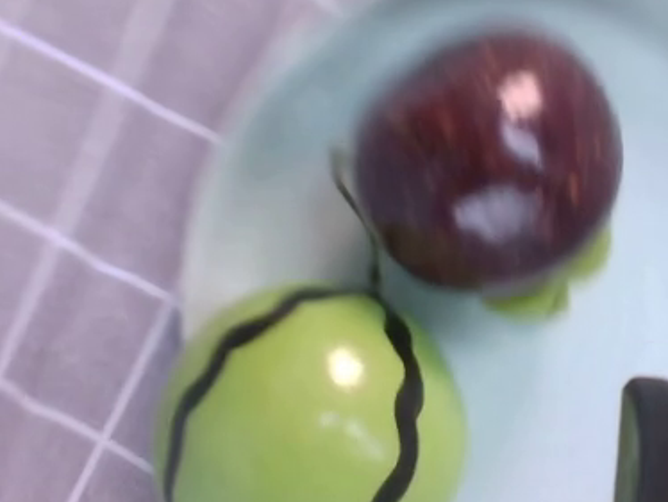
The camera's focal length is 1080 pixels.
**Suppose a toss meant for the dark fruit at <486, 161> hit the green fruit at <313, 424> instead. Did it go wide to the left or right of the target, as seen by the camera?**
left

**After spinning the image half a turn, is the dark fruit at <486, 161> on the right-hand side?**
no

